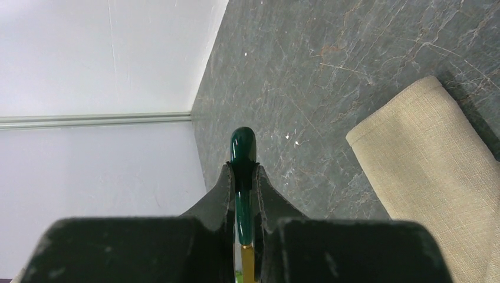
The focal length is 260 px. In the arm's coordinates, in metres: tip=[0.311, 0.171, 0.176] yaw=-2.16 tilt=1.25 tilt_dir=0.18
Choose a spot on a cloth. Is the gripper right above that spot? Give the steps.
Cloth: at (429, 164)
Going straight down, the gripper lands at: (401, 152)
Gap right in the picture: about 0.019 m
Gap up in the picture: about -0.008 m
Picture right, in the arm's axes = (cos(yaw), sin(yaw)) = (cos(-2.16), sin(-2.16)) = (-0.556, -0.831)
Picture up, in the arm's axes = (-sin(yaw), cos(yaw)) = (0.831, -0.556)
Move = gap right * picture right + gap up * picture up = 0.019 * (-0.556, -0.831) + (-0.008) * (0.831, -0.556) = (-0.017, -0.011) m
Goal = tip + move = (0.311, 0.171) + (-0.017, -0.011) = (0.294, 0.160) m
Distance to move = sqrt((-0.017)^2 + (-0.011)^2) = 0.02025 m
Lined up (within 0.02 m)? 0.02025 >= 0.02, so no
